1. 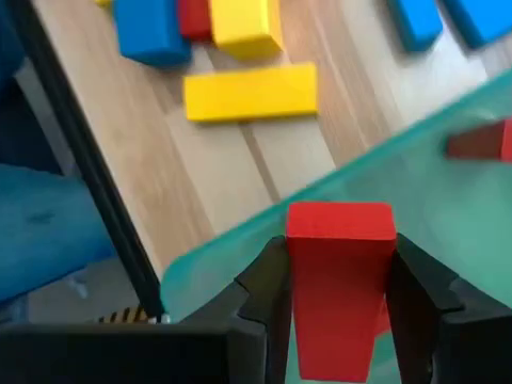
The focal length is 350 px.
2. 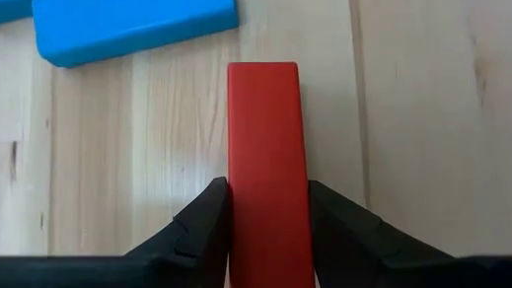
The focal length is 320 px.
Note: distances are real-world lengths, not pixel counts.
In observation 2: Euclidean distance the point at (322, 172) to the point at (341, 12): 6.3cm.
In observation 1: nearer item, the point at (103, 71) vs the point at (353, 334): The point at (353, 334).
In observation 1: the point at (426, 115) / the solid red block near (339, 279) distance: 12.1cm.
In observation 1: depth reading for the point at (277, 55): 19.7cm.
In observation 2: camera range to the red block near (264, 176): 9.8cm.
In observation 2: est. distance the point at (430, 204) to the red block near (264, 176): 6.4cm.
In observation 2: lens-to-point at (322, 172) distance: 11.9cm.
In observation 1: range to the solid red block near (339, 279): 9.7cm.
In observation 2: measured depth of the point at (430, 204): 11.7cm.
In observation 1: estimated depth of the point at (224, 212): 22.1cm.
